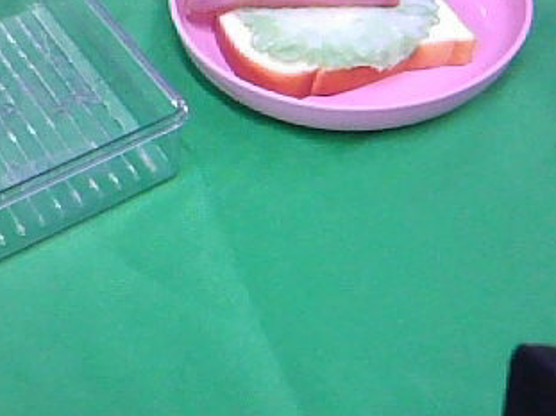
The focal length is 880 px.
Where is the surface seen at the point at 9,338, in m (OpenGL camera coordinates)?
(-0.124, -0.060, -0.402)

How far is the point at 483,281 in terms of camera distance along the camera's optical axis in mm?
433

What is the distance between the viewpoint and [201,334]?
0.407 meters

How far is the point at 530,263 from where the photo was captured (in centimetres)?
44.1

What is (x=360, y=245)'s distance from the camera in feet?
1.451

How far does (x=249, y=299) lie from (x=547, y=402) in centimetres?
31.4

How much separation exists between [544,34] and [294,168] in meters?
0.188

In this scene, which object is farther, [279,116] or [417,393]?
[279,116]

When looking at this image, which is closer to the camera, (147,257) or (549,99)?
(147,257)

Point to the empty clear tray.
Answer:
(6, 93)

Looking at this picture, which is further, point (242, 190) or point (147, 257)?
point (242, 190)

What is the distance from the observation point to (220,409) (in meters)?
0.385

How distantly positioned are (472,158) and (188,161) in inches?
5.99

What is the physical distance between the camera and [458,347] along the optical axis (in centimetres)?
41.0

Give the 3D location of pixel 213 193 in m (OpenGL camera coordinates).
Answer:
(-0.034, 0.007, -0.459)

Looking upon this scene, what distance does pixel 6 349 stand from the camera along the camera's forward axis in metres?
0.398

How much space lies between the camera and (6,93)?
49.9 cm

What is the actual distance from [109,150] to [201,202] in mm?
62
